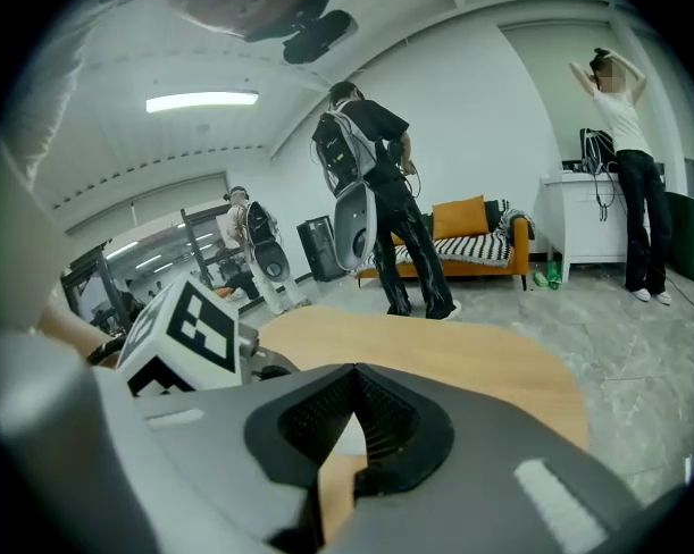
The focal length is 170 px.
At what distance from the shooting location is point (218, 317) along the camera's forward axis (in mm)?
109

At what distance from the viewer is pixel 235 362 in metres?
0.100

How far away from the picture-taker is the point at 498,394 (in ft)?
0.564

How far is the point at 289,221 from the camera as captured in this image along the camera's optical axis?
3.359 metres

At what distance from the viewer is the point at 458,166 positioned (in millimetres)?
1336

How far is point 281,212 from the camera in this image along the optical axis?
3.240 m

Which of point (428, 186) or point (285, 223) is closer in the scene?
point (428, 186)

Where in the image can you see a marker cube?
(186,334)

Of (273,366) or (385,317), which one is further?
(385,317)

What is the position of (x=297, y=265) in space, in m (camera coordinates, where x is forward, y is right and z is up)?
(3.486, -1.032, 0.247)

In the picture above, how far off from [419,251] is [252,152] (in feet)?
12.006

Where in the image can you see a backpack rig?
[369, 186]

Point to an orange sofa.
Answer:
(520, 244)

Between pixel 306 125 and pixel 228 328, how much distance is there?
3297mm

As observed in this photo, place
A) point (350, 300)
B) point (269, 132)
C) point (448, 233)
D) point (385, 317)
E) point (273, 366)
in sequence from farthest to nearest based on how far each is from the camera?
point (269, 132) → point (350, 300) → point (448, 233) → point (385, 317) → point (273, 366)

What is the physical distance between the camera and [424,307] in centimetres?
124.7

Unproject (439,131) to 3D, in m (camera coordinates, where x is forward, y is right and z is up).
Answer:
(1.287, 0.899, 1.479)

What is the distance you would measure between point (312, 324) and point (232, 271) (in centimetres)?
301.3

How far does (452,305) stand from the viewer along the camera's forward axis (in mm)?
993

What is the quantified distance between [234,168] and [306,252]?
6.964ft
